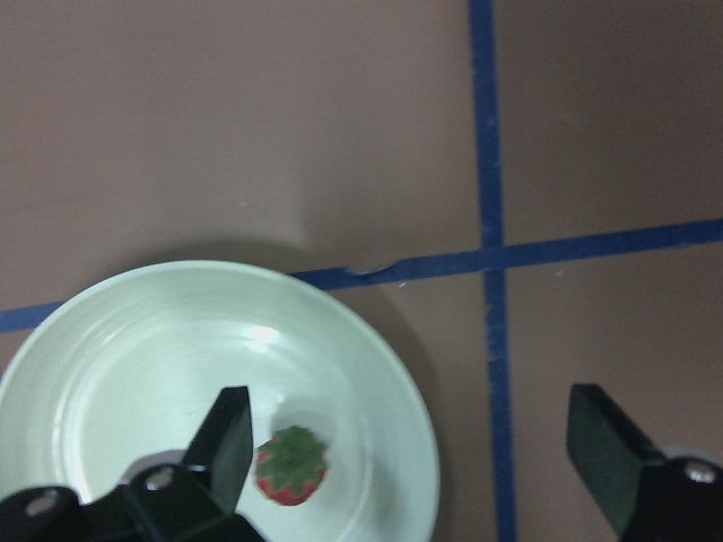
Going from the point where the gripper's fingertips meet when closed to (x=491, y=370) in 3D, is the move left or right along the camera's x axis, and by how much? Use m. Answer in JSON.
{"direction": "right", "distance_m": 0.043}

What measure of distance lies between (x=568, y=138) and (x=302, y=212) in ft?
0.376

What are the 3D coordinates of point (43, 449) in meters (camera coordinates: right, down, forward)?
(-0.147, 0.082, 0.236)

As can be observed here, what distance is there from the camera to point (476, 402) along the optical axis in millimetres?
241

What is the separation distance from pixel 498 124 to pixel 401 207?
0.052m

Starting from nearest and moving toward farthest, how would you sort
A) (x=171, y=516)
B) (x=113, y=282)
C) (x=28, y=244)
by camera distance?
(x=171, y=516)
(x=113, y=282)
(x=28, y=244)

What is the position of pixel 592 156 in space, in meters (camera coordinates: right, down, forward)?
(0.091, -0.046, 0.217)

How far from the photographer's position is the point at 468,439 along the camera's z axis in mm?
245

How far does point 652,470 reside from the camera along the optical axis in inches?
4.12

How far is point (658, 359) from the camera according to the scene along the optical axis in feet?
0.769

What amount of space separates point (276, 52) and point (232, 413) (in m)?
0.150

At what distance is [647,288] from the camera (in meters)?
0.228

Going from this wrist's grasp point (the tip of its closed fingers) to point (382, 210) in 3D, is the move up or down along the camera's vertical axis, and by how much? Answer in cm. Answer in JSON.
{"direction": "up", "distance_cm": 6.3}

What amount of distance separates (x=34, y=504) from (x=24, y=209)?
0.180 metres

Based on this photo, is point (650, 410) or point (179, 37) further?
point (650, 410)

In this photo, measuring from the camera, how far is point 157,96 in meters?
0.218

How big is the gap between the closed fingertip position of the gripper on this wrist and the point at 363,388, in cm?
7.1

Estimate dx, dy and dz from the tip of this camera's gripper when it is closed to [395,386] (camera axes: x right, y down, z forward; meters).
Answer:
(-0.001, 0.010, 0.060)

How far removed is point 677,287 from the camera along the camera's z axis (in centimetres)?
22.8

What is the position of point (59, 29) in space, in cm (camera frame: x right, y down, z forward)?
(-12.6, -9.7, 21.3)

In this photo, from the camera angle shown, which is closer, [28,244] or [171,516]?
[171,516]

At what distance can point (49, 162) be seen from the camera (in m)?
0.225

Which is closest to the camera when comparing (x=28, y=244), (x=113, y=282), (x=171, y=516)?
(x=171, y=516)

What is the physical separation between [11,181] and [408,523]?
228 millimetres

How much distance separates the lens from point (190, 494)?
0.310 ft

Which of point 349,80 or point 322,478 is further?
point 322,478

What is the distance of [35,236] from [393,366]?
166 millimetres
